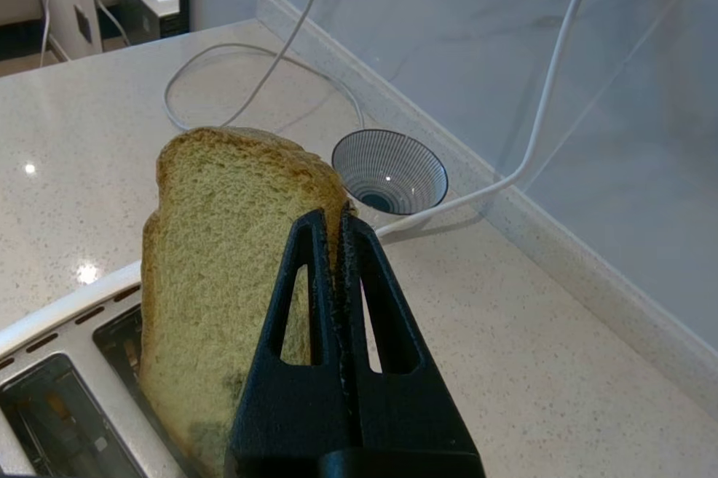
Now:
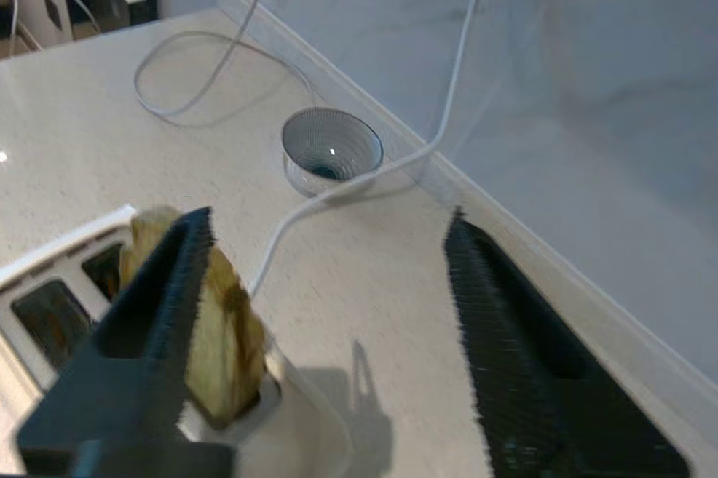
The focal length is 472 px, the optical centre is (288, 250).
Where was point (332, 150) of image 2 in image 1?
[387, 177]
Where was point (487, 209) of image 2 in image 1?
[569, 248]
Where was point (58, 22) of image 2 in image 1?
[88, 36]
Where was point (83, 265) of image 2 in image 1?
[94, 335]
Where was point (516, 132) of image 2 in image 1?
[613, 161]
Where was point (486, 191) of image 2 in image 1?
[568, 228]
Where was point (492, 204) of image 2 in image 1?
[575, 244]
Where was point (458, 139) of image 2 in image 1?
[535, 167]
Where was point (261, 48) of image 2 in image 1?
[303, 61]
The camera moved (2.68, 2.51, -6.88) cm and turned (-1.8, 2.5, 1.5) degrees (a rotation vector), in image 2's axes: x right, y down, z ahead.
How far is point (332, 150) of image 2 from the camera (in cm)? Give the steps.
Match in image 1: (387, 177)
Lens distortion: small
Corrected for the turn = (387, 177) rotated by (1.8, -2.5, -1.5) degrees = (364, 160)
Parallax in x = 364 - 332 = 32 px
Pixels from centre = 364 - 288 = 76 px
Depth = (focal length × move right - pixels from centre × move ahead) / parallax = (472 × 2.68 - 76 × (-6.88)) / 32 = (1264.96 - (-522.88)) / 32 = 1787.84 / 32 = 55.9 cm
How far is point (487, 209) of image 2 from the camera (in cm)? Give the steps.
Match in image 1: (569, 248)
Lens distortion: small
Corrected for the turn = (569, 248) rotated by (1.8, -2.5, -1.5) degrees = (542, 226)
Parallax in x = 542 - 487 = 55 px
Pixels from centre = 542 - 288 = 254 px
Depth = (focal length × move right - pixels from centre × move ahead) / parallax = (472 × 2.68 - 254 × (-6.88)) / 55 = (1264.96 - (-1747.52)) / 55 = 3012.48 / 55 = 54.8 cm
